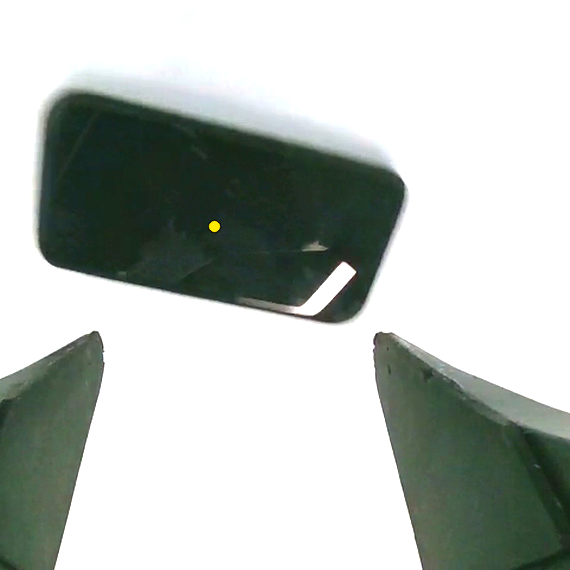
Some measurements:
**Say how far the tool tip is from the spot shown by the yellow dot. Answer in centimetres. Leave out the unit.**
6.8

